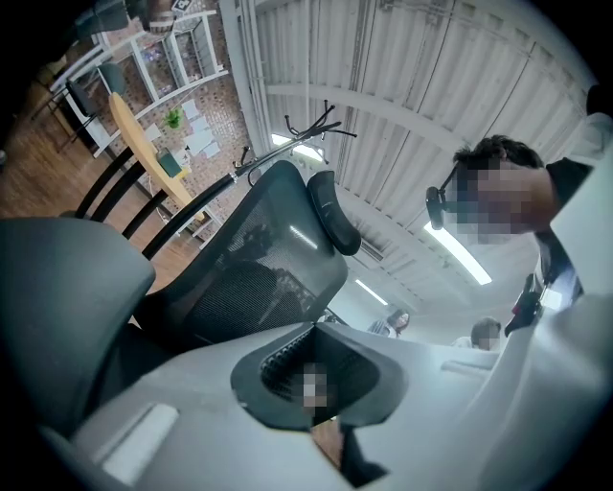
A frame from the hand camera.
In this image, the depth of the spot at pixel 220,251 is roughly 10 inches.
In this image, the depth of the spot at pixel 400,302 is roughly 132 inches.
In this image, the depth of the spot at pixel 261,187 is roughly 12 inches.
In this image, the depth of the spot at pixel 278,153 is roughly 22 inches.
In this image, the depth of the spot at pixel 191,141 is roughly 26 inches.
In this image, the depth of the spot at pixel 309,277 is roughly 18 inches.
